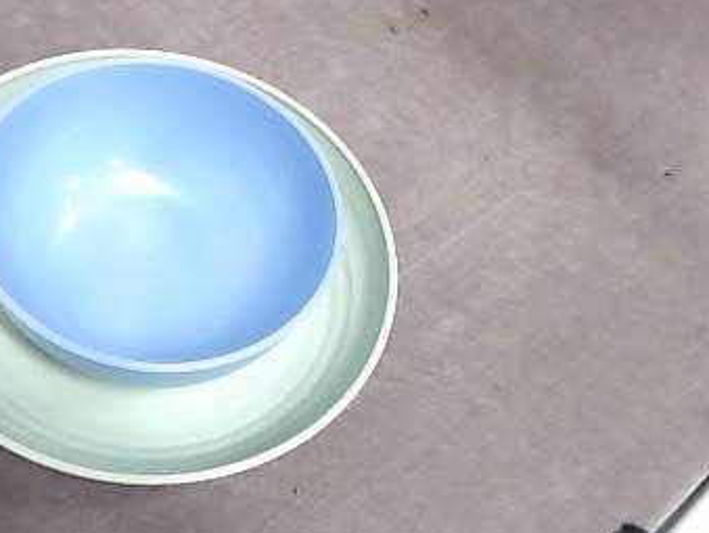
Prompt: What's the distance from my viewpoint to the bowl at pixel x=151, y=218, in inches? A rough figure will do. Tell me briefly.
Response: The range from the camera to the bowl at pixel x=151, y=218 is 15 inches.

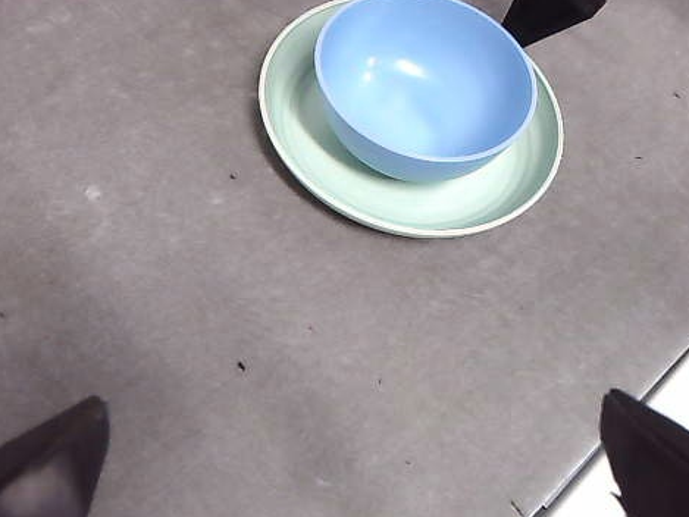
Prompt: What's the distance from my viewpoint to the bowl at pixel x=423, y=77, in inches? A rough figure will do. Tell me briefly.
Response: The range from the camera to the bowl at pixel x=423, y=77 is 18 inches.

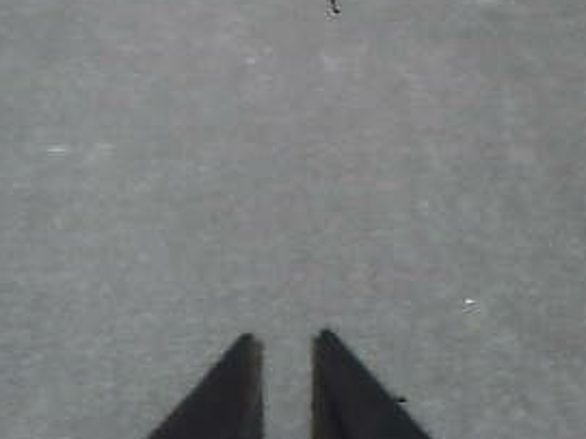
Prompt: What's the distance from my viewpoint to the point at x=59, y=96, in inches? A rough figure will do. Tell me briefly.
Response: The range from the camera to the point at x=59, y=96 is 16 inches.

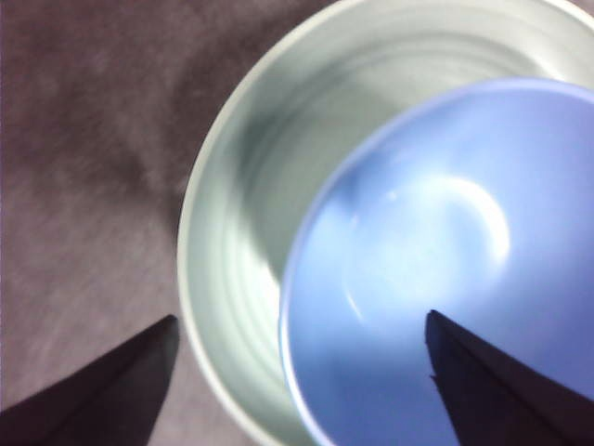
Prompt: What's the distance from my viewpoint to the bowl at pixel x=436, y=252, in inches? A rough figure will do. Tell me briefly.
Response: The range from the camera to the bowl at pixel x=436, y=252 is 7 inches.

